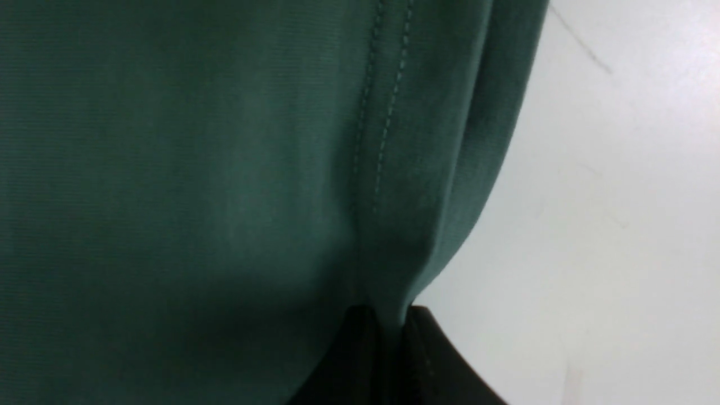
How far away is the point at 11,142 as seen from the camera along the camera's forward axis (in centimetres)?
10.2

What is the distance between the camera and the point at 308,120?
0.353ft

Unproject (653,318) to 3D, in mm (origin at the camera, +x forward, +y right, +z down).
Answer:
(136, 75, 28)

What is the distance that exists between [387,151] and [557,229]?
47 millimetres

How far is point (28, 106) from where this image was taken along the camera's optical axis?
10.1 cm

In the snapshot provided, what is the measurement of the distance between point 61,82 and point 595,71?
0.110m

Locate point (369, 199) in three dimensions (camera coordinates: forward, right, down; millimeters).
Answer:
(115, 0, -3)

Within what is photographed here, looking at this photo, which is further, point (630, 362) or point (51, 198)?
point (630, 362)

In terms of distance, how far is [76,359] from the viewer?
0.384 feet

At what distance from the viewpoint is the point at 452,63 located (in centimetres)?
10.7

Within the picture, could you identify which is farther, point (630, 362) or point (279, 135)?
point (630, 362)

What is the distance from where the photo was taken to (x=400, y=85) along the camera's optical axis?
109mm

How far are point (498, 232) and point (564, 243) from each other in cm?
1.7

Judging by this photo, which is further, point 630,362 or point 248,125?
point 630,362

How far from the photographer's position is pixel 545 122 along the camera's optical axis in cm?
11.5

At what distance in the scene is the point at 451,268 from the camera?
12.6 cm

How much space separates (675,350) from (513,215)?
6.4 cm

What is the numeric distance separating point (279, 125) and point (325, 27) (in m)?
0.022

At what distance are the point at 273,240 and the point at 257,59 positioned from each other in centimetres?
3.9

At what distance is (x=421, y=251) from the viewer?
4.57 inches

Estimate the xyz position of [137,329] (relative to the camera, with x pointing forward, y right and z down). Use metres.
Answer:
(0.117, -0.053, 0.027)
